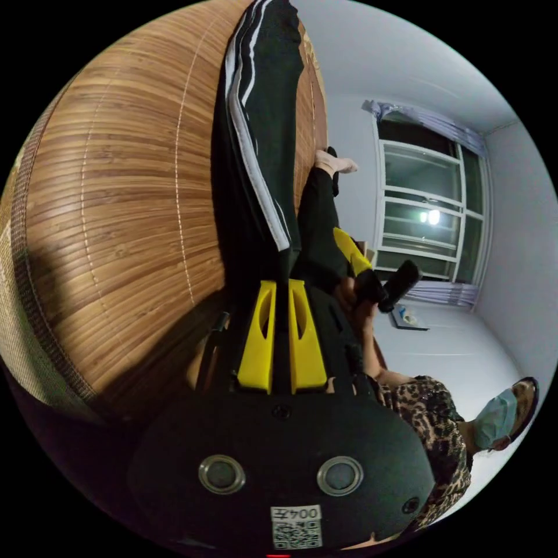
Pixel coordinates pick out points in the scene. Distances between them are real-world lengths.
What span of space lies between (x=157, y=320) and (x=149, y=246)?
6.5 centimetres

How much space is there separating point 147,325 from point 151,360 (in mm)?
34

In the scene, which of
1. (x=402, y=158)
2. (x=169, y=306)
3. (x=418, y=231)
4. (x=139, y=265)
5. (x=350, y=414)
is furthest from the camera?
(x=418, y=231)

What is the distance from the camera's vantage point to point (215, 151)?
0.15m

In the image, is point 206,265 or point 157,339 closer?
point 157,339

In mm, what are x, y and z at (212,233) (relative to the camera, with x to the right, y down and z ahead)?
(-81, -59, 176)

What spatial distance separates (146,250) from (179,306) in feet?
0.21

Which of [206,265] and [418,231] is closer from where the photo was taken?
[206,265]

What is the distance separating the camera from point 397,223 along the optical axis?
88.11 inches

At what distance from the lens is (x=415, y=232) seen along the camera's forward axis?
2219 mm

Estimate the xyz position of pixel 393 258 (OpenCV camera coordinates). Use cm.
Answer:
(206.6, -47.6, 257.6)

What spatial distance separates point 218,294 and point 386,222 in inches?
116.49

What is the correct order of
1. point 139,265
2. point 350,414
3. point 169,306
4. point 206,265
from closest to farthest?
1. point 350,414
2. point 139,265
3. point 169,306
4. point 206,265

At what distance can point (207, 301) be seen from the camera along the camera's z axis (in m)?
0.18

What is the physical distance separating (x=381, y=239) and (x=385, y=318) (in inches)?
50.68

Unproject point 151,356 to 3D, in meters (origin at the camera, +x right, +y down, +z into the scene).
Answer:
(-0.119, 0.066, 0.112)

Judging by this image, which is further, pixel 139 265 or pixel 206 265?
pixel 206 265

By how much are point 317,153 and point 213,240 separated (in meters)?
0.85

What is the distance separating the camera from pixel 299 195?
54.1 cm

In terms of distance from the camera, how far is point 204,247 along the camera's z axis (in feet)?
0.55

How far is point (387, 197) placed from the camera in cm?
204.5

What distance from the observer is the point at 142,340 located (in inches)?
4.10

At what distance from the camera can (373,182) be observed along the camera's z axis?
74.71 inches
